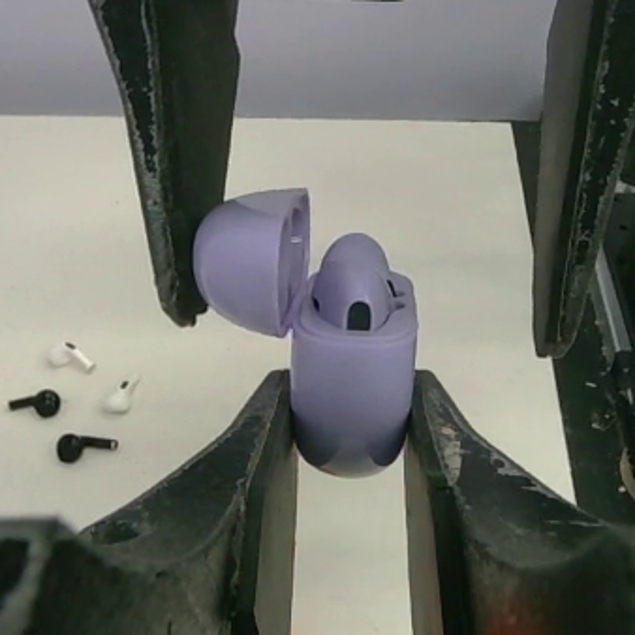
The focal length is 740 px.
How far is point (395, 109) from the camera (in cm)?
78.9
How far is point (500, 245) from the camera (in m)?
0.564
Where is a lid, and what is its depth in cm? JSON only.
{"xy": [252, 243], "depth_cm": 11.3}
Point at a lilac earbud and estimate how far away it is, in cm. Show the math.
Position in the image: (354, 318)
Endpoints: (250, 196), (403, 444)
Size in the image = √((403 - 250)² + (444 - 196)²) = 291 px
Physical size ≈ 4.8 cm
Distance = focal length × physical size / size in the image = 740 × 4.8 / 291 = 12.2 cm
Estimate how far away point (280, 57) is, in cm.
75.8
